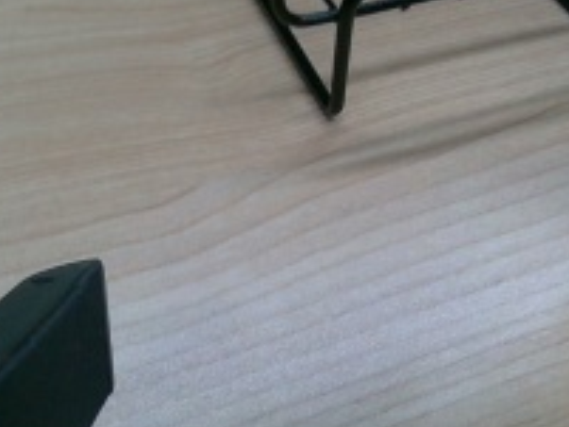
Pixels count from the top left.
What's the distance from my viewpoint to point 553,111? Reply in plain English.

The z-distance from the camera to point 553,111 is 7.7 inches.

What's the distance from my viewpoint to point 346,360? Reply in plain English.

The z-distance from the camera to point 346,360 is 5.5 inches.

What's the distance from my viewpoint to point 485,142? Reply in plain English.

The z-distance from the camera to point 485,142 is 7.3 inches.

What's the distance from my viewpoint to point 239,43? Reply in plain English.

The z-distance from the camera to point 239,43 is 8.2 inches.

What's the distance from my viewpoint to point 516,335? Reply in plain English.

The z-distance from the camera to point 516,335 is 5.8 inches.

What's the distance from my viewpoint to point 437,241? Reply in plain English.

The z-distance from the camera to point 437,241 is 6.4 inches.

